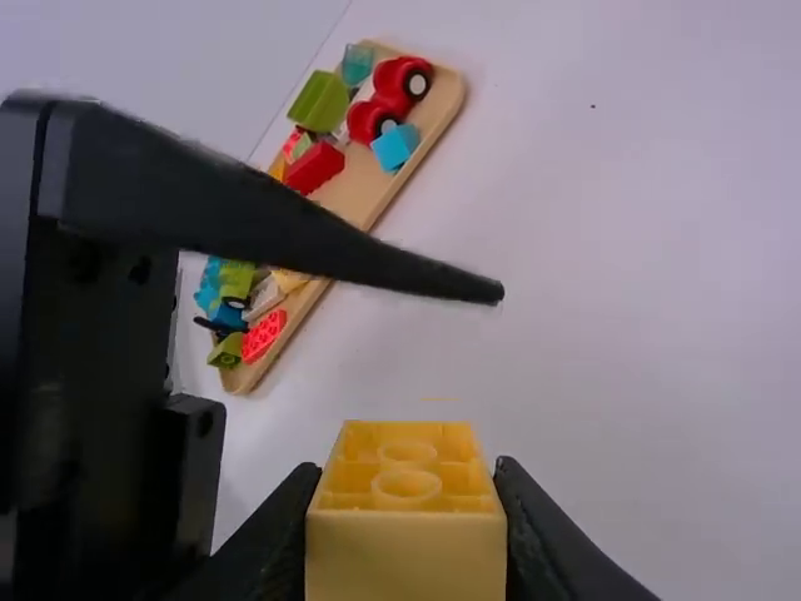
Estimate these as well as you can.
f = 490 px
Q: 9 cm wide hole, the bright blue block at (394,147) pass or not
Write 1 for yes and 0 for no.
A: 1
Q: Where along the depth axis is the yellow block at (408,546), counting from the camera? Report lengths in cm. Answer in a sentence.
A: The depth of the yellow block at (408,546) is 7.4 cm.
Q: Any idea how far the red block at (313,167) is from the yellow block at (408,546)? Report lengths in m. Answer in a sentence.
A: A string stretched from the red block at (313,167) to the yellow block at (408,546) would measure 0.490 m.
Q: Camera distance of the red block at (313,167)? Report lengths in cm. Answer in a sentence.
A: From the viewpoint of this photo, the red block at (313,167) is 51.8 cm away.
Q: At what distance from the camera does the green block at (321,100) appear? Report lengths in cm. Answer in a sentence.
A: Seen from the camera, the green block at (321,100) lies at a depth of 51.4 cm.
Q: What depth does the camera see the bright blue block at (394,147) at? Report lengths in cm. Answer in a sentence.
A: From where the picture was taken, the bright blue block at (394,147) is about 42.6 cm away.
